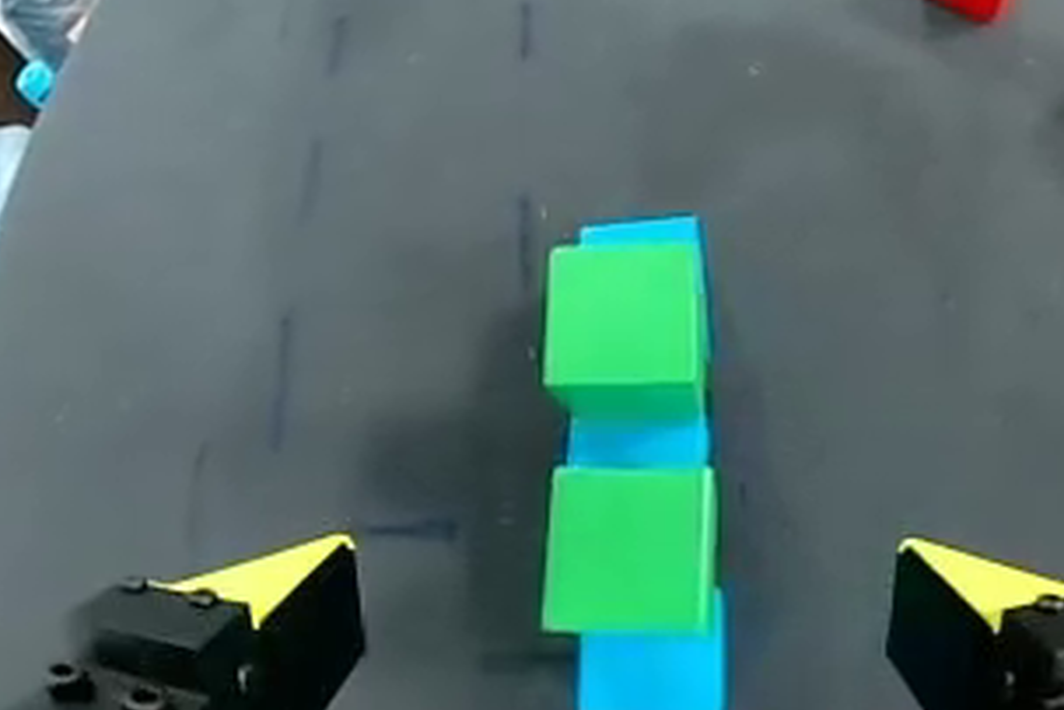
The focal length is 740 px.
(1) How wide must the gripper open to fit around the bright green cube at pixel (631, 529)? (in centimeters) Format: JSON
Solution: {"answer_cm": 2.9}
